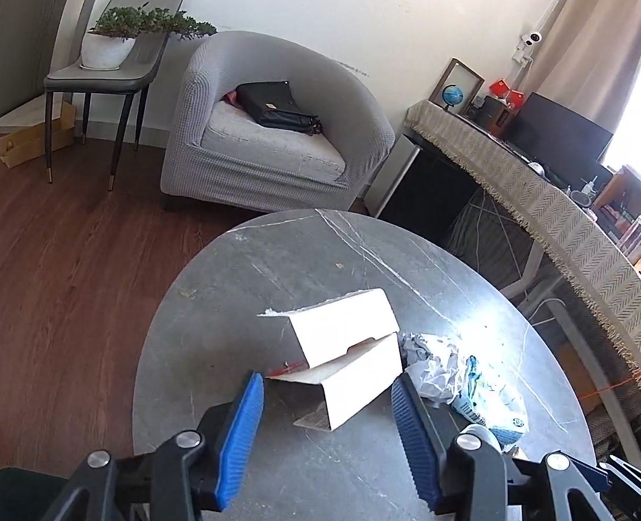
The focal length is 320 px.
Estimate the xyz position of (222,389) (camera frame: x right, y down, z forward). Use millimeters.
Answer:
(-53, 67, 155)

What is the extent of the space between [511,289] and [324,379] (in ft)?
4.247

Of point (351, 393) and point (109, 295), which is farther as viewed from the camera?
point (109, 295)

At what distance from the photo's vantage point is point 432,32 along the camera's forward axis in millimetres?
1249

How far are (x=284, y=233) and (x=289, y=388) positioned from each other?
0.153 m

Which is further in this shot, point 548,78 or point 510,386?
point 548,78

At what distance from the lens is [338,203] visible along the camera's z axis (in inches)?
44.81

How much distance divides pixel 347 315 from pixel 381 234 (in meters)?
0.223

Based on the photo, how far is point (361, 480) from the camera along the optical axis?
0.142 m

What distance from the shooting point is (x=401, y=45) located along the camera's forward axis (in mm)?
1296

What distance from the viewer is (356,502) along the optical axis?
0.131 m

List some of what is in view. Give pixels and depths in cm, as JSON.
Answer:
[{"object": "white box", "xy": [345, 364], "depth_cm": 15.4}]

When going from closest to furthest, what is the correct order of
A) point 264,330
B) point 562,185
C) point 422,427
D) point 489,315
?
point 422,427, point 264,330, point 489,315, point 562,185

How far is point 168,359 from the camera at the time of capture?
153 millimetres

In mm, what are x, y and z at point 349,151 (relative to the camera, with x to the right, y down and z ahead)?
(99, -387, 1080)

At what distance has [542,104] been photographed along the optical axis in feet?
4.091

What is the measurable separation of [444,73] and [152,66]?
1397 millimetres

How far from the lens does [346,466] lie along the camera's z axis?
147mm
